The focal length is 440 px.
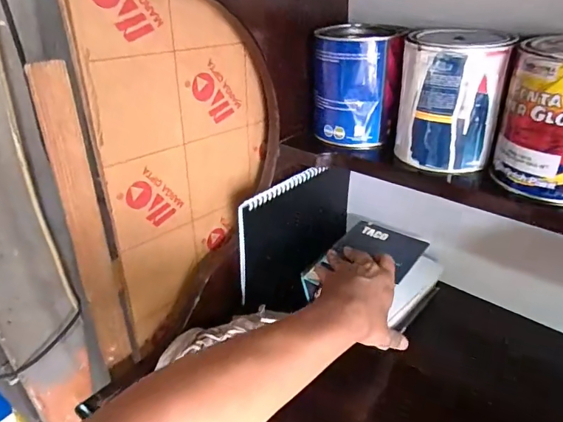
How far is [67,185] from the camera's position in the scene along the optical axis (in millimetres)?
411

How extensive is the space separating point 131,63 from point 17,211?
26.5cm

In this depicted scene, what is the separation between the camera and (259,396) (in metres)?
0.358

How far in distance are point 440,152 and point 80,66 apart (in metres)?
0.359

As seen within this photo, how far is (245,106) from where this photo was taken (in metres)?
0.548

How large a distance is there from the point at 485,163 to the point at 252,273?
1.001 feet

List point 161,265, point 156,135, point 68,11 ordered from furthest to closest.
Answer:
point 161,265
point 156,135
point 68,11

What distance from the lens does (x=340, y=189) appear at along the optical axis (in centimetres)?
65.3

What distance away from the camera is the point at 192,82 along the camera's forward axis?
0.479m

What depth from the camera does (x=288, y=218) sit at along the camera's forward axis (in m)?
0.562

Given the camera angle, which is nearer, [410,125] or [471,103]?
[471,103]

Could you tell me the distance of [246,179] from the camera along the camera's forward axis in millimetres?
589

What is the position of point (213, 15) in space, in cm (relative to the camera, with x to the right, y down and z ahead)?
(-7.3, -21.0, 46.9)

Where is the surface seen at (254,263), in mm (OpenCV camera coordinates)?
(-34, 67, 563)

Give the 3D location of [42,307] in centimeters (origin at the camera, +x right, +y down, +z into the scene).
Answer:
(-33.8, 13.6, 61.8)

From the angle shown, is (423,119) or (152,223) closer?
(423,119)

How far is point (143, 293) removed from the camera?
0.519m

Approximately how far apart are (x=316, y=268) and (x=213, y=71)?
284mm

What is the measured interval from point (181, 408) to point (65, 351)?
0.425 m

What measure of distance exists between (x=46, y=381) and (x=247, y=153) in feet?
1.474

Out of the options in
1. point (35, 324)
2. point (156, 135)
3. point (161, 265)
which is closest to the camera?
point (156, 135)

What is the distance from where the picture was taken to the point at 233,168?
1.861ft
